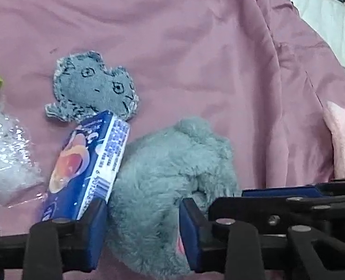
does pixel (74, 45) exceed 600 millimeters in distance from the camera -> No
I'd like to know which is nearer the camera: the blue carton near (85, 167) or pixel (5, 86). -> blue carton near (85, 167)
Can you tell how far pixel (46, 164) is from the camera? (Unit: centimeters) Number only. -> 21.5
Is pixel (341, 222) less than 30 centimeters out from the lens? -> Yes
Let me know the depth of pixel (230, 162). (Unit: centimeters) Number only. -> 20.2
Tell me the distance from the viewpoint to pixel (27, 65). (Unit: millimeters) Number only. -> 244
